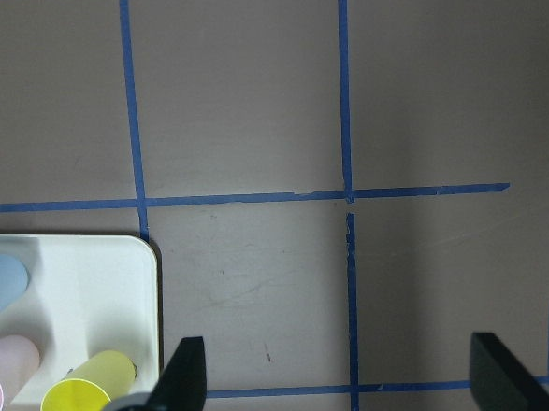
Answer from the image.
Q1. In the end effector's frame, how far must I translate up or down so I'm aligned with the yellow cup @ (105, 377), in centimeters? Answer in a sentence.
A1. The TCP, moving up or down in gripper coordinates to center on the yellow cup @ (105, 377), needs to go 17.7 cm down.

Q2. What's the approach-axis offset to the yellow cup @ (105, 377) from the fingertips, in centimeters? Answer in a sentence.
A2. In the gripper's forward direction, the gap from the tips to the yellow cup @ (105, 377) measures 28.0 cm.

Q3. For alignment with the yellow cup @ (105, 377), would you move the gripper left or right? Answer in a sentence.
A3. To bring the tool in line with the yellow cup @ (105, 377), nudge it left.

